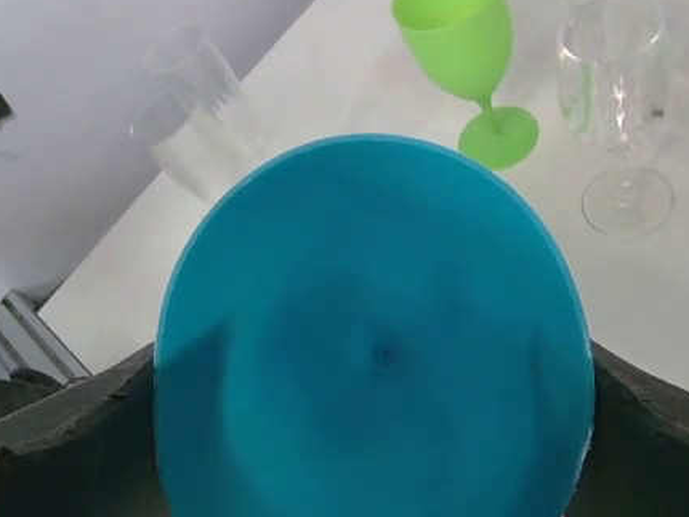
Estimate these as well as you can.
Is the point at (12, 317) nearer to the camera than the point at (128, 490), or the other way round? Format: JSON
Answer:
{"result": "point at (128, 490)"}
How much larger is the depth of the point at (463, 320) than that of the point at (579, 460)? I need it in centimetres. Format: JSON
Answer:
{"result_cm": 3.0}
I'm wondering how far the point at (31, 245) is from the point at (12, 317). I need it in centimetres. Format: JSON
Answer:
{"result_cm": 8.9}
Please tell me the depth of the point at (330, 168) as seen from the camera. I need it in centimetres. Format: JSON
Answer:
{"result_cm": 11.7}
